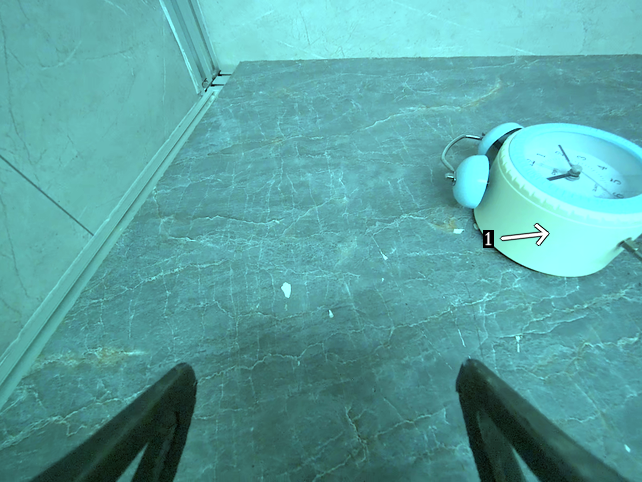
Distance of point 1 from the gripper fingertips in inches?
approx. 5.7 inches
